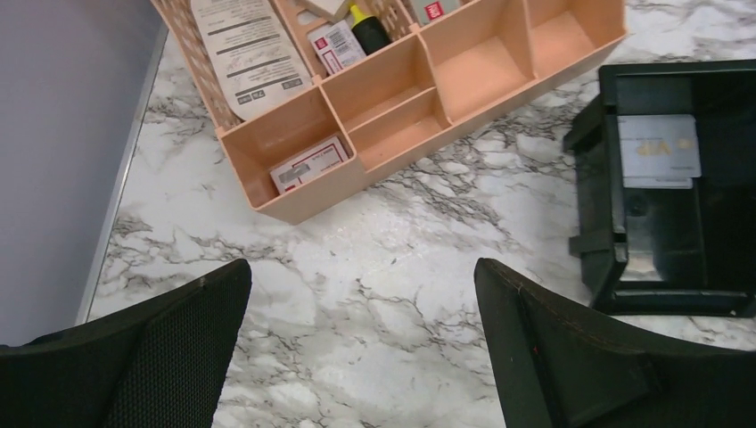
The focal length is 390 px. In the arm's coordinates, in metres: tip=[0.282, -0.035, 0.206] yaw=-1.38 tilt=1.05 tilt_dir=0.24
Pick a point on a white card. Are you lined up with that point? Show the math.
White card: at (657, 137)
Going straight down, the gripper lands at: (391, 276)
Error right in the image ≈ 0.230 m
Error up in the image ≈ 0.115 m
Image right, in the arm's axes = (cos(yaw), sin(yaw)) = (cos(-1.38), sin(-1.38)) = (0.190, -0.982)
Image up, in the arm's axes = (-sin(yaw), cos(yaw)) = (0.982, 0.190)
Move = error right * image right + error up * image up = 0.230 * (0.190, -0.982) + 0.115 * (0.982, 0.190) = (0.157, -0.204) m
Target = tip + move = (0.282, -0.035) + (0.157, -0.204) = (0.439, -0.239) m
Length of the move = sqrt(0.157^2 + (-0.204)^2) = 0.257 m
Lined up (within 0.02 m)? 0.257 >= 0.02, so no
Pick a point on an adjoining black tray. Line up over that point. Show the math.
Adjoining black tray: at (678, 232)
Going straight down, the gripper lands at: (391, 276)
Error right in the image ≈ 0.243 m
Error up in the image ≈ 0.036 m
Image right, in the arm's axes = (cos(yaw), sin(yaw)) = (cos(-1.38), sin(-1.38)) = (0.190, -0.982)
Image up, in the arm's axes = (-sin(yaw), cos(yaw)) = (0.982, 0.190)
Move = error right * image right + error up * image up = 0.243 * (0.190, -0.982) + 0.036 * (0.982, 0.190) = (0.082, -0.232) m
Target = tip + move = (0.282, -0.035) + (0.082, -0.232) = (0.364, -0.267) m
Length of the move = sqrt(0.082^2 + (-0.232)^2) = 0.246 m
Lined up already (within 0.02 m)? 0.246 >= 0.02, so no
